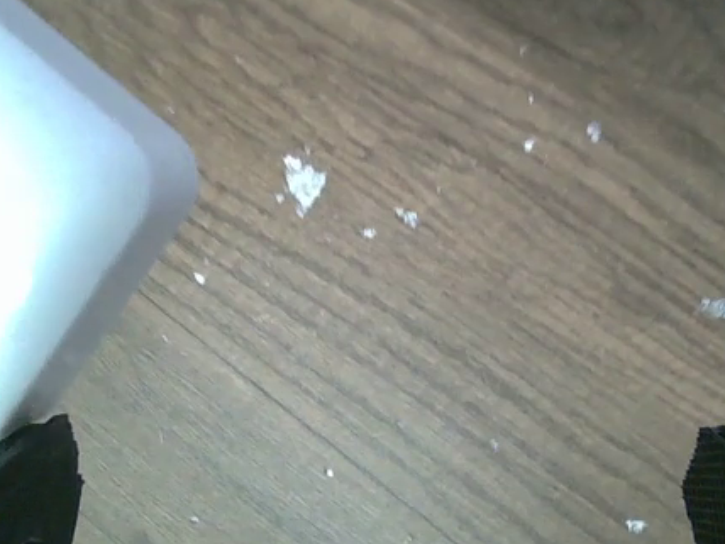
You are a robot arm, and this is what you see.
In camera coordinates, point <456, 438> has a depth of 26 centimeters.
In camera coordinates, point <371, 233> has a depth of 26 centimeters.
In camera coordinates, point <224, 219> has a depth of 27 centimeters.
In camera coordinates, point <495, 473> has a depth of 25 centimeters.
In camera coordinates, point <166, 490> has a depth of 29 centimeters.
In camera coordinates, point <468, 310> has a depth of 25 centimeters.
